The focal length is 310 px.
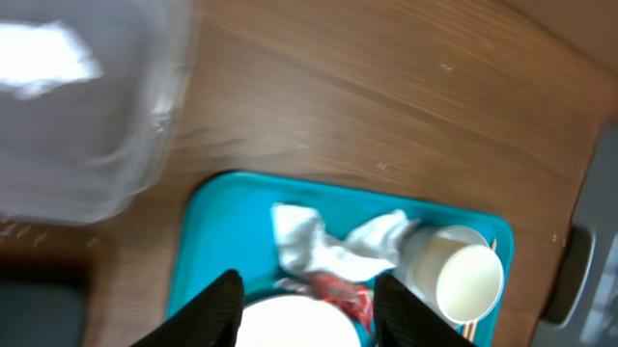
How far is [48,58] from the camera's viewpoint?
0.242 metres

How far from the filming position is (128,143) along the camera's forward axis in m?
0.266

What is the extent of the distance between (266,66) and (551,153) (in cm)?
41.8

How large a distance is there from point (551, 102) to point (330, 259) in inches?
15.20

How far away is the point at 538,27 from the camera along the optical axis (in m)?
0.400

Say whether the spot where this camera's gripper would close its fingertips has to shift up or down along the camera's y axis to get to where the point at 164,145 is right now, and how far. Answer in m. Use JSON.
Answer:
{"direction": "up", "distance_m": 0.060}

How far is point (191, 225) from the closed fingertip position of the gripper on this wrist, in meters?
0.225

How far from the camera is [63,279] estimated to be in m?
0.266

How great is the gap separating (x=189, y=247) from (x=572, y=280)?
534 millimetres

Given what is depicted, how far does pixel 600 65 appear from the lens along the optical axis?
44.5cm

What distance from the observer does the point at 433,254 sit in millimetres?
309

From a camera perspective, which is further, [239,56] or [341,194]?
[341,194]

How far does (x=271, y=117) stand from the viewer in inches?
12.04

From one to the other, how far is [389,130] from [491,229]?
200 millimetres

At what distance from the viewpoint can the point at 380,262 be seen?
0.320 metres

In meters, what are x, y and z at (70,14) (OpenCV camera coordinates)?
(-0.188, -0.125, 0.243)

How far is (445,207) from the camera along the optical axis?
1.249 ft

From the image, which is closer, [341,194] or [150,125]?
[150,125]

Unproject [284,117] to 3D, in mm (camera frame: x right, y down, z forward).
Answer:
(-25, -57, 310)

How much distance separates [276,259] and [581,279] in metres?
0.442

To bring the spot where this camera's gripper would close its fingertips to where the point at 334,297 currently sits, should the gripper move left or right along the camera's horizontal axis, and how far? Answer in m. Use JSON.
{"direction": "right", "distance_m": 0.026}

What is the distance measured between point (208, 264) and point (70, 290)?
0.375ft

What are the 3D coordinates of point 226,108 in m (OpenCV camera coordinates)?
(-0.078, -0.062, 0.291)

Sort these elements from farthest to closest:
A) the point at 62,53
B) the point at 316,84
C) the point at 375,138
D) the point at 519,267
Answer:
1. the point at 519,267
2. the point at 375,138
3. the point at 316,84
4. the point at 62,53

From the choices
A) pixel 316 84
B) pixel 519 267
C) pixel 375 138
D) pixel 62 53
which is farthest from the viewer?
pixel 519 267

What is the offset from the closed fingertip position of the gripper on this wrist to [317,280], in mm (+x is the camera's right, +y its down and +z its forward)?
(8, 69, 208)
